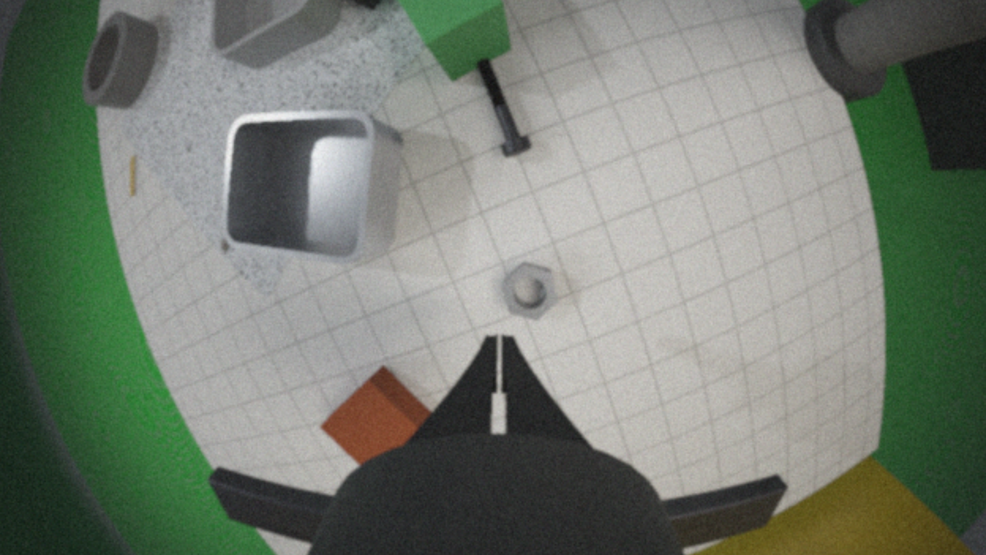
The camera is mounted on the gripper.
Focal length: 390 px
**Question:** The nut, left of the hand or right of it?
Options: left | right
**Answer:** right

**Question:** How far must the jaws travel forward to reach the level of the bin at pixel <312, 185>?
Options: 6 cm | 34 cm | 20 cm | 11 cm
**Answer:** 11 cm

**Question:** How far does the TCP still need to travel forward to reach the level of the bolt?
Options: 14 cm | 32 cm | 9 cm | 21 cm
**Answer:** 9 cm

